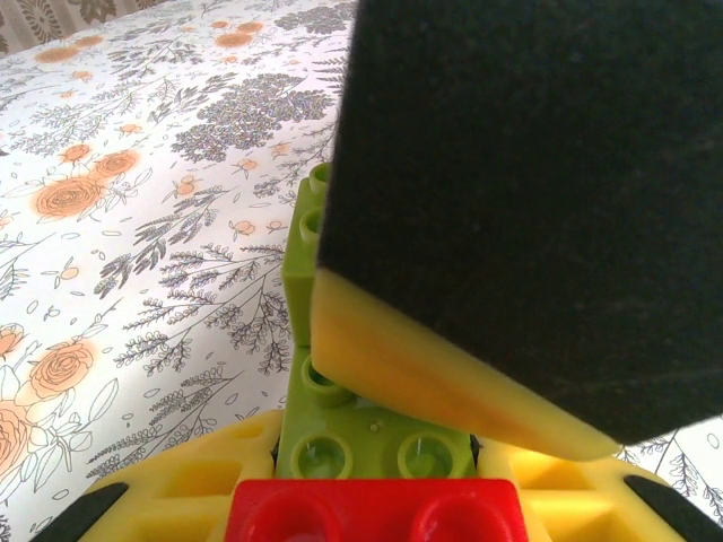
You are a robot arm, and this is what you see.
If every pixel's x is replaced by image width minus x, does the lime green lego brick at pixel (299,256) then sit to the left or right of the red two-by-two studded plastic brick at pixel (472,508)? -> right
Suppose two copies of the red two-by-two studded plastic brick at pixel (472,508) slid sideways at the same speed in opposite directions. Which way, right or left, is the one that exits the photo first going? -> right
